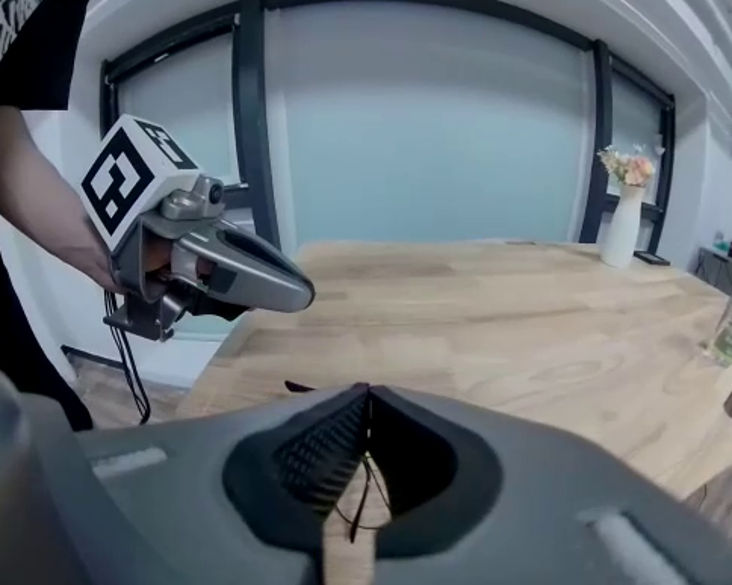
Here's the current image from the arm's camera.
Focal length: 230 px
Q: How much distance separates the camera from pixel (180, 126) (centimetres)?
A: about 73.3 centimetres
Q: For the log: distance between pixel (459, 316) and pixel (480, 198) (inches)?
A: about 34.4 inches
